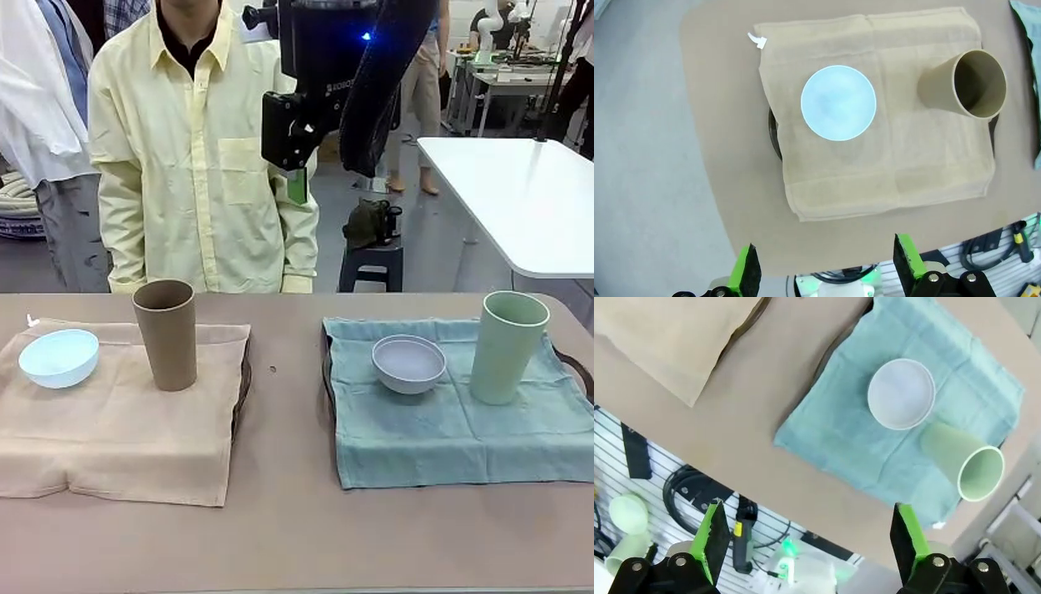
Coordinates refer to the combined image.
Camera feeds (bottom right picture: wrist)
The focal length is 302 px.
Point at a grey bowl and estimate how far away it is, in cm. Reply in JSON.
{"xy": [901, 394], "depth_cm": 48.3}
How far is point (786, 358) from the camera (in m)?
0.48
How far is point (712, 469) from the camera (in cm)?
53.2
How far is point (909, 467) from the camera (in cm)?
54.4
